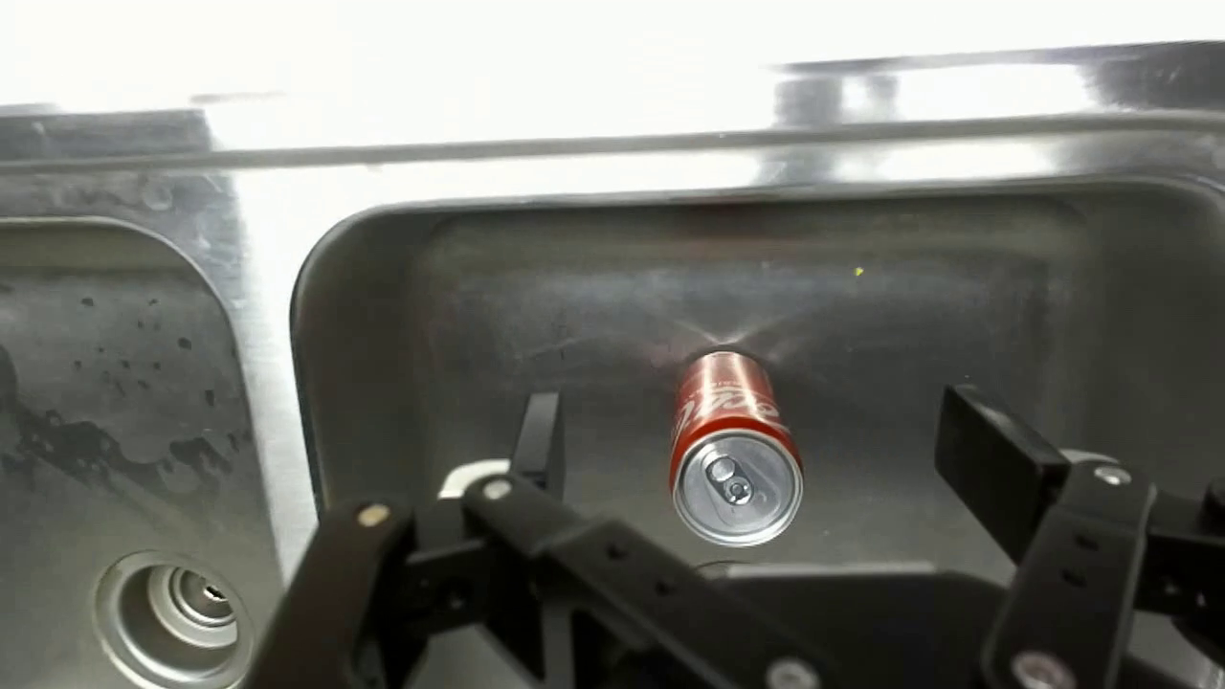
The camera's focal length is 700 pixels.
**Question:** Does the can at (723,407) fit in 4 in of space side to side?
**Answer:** Yes

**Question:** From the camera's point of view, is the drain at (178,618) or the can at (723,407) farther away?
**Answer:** The drain

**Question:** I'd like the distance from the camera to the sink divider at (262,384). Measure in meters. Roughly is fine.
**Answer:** 0.27 m

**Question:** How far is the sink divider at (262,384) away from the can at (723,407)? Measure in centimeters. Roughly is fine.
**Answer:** 19 cm

